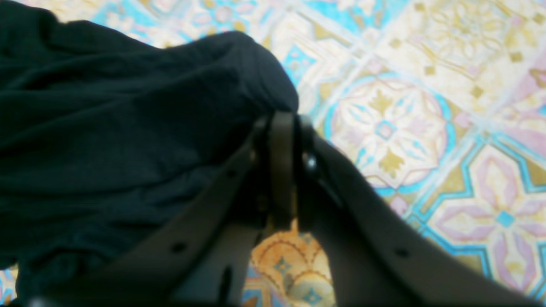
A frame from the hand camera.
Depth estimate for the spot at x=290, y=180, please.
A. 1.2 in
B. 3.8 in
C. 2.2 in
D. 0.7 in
B.

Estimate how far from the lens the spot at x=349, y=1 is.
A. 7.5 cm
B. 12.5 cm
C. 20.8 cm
C.

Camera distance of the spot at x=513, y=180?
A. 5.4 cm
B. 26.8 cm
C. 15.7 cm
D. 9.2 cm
C.

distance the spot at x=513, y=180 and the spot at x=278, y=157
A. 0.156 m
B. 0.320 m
A.

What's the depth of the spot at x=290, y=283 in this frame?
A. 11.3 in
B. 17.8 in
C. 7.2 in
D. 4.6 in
C.

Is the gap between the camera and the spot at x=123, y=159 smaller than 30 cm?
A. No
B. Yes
B.

